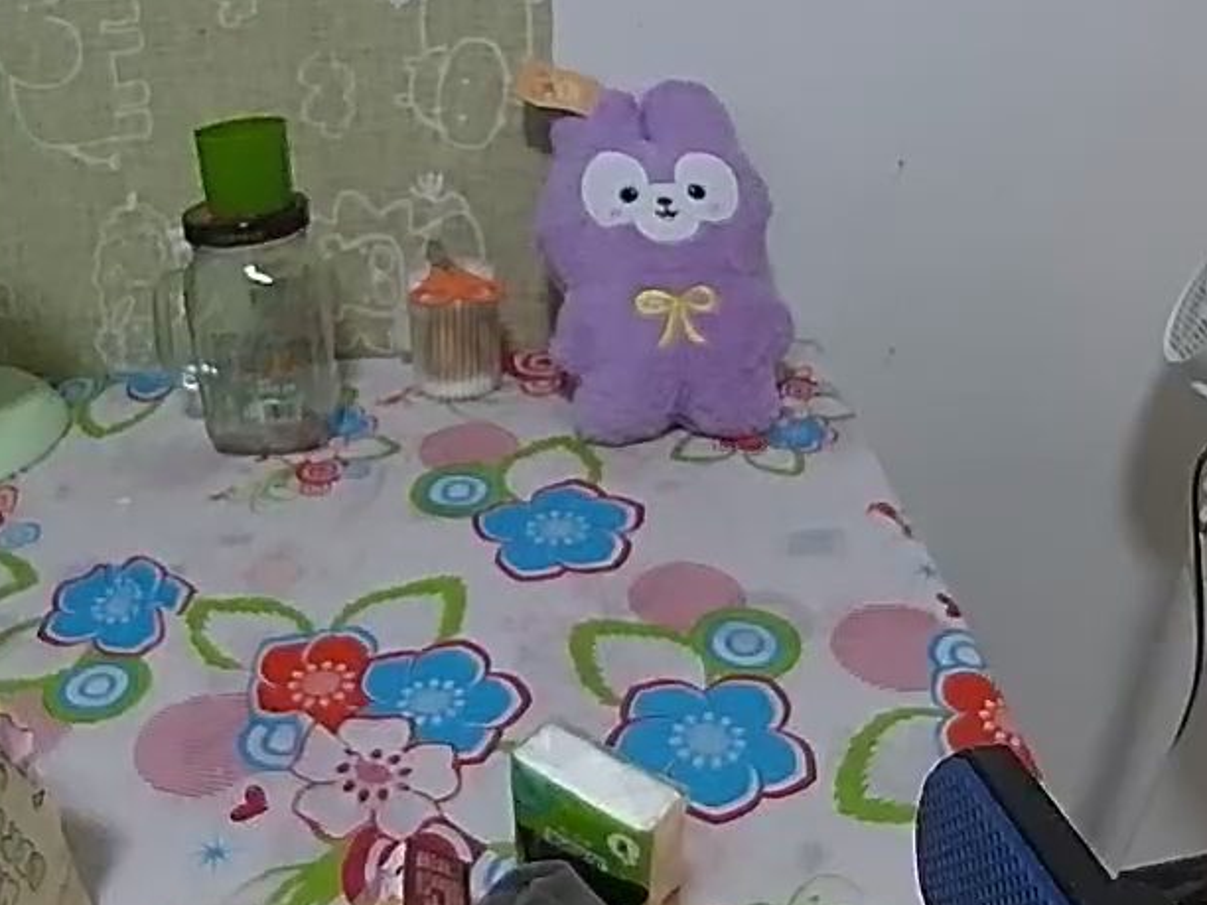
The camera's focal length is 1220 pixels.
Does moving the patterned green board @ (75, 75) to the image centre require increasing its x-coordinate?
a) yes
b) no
a) yes
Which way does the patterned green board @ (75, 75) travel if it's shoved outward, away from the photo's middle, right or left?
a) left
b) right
a) left
